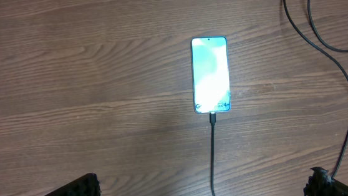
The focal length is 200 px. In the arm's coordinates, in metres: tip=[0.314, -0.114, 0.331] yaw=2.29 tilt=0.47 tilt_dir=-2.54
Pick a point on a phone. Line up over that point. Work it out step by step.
Phone: pixel (211, 75)
Going straight down, the gripper lands at: (187, 130)
Gap right in the picture ~ 0.049 m
Gap up in the picture ~ 0.117 m
Picture right, in the arm's axes = (cos(yaw), sin(yaw)) = (cos(2.29), sin(2.29)) = (-0.659, 0.752)
Picture up, in the arm's axes = (-sin(yaw), cos(yaw)) = (-0.752, -0.659)
Move = gap right * picture right + gap up * picture up = 0.049 * (-0.659, 0.752) + 0.117 * (-0.752, -0.659) = (-0.120, -0.040) m
Goal = tip + move = (0.314, -0.114) + (-0.120, -0.040) = (0.194, -0.154) m
Distance to move = sqrt((-0.120)**2 + (-0.040)**2) = 0.126 m
Lined up to begin with (within 0.02 m)? 0.126 >= 0.02, so no
